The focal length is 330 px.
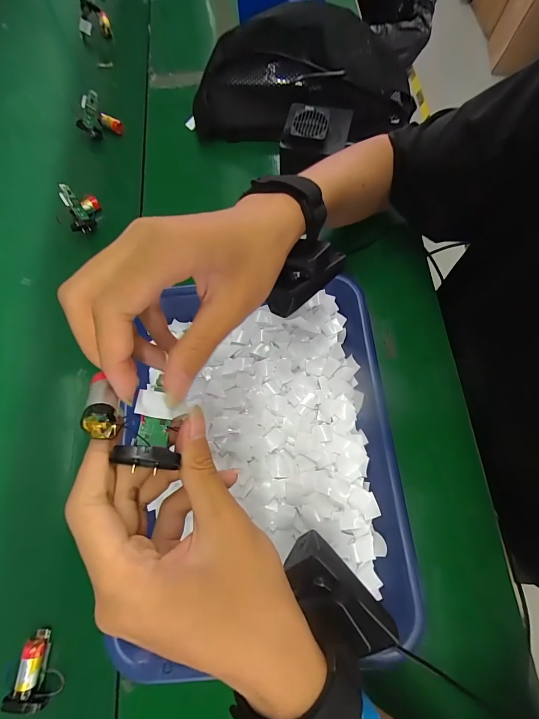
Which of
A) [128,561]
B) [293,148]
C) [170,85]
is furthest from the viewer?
[170,85]

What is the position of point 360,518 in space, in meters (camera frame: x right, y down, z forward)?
(0.080, 0.140, 0.289)

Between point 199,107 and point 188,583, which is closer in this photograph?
point 188,583

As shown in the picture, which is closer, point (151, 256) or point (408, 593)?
point (151, 256)

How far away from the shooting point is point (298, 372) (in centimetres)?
33.6

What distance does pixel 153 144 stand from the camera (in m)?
0.487

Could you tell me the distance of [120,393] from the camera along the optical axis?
162 mm

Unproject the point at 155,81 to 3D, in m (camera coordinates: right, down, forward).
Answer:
(-0.172, -0.418, 0.494)

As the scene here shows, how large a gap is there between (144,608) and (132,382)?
0.093m

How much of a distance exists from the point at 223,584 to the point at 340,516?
0.180 metres

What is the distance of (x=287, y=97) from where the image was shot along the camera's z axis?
0.423 metres

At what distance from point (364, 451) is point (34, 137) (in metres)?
0.587

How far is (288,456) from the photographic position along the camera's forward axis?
312mm

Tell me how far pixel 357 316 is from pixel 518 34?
198.8 centimetres

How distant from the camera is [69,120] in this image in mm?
456

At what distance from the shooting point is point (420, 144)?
28.4cm

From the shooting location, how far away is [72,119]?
0.456 m

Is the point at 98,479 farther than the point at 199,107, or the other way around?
the point at 199,107

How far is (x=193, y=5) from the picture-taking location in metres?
0.602

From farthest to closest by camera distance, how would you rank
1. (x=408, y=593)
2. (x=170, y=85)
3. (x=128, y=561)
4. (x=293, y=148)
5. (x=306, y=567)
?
(x=170, y=85) → (x=293, y=148) → (x=408, y=593) → (x=306, y=567) → (x=128, y=561)

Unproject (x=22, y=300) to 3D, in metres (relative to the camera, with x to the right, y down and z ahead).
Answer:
(-0.302, -0.072, 0.400)

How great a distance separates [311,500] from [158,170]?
0.523 m

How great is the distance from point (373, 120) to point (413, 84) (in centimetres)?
150.2
